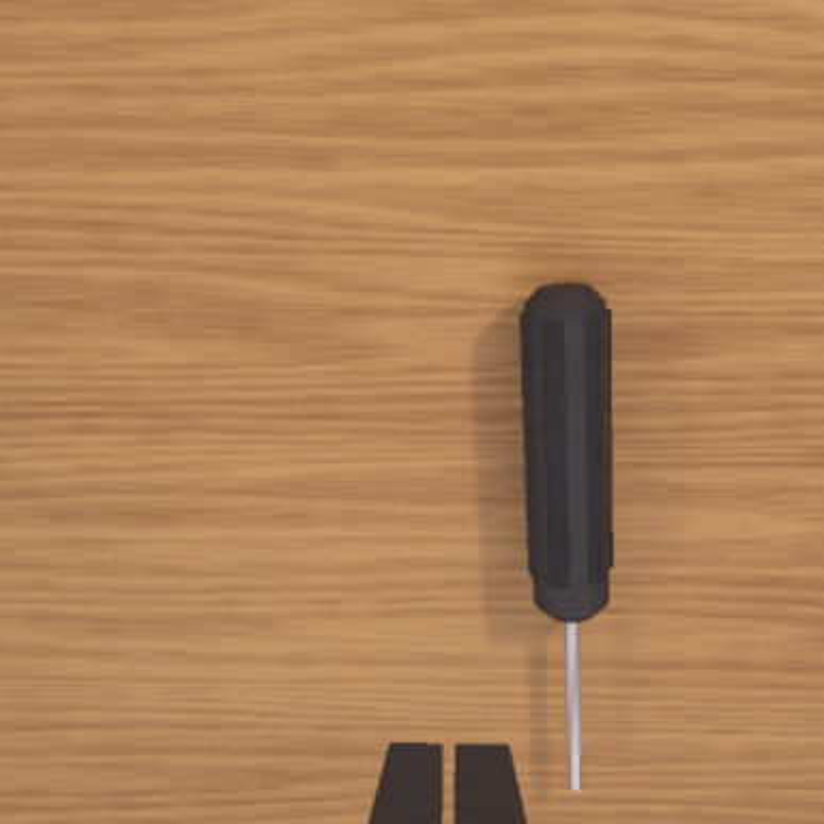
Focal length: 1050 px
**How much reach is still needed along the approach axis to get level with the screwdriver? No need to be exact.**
4 in or so.

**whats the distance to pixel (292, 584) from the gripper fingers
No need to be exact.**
Close to 5 in.

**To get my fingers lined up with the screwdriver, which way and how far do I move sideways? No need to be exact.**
1 in to the right, more or less.

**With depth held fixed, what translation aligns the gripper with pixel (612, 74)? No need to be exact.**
Move 1 in to the right and 3 in up to align with pixel (612, 74).

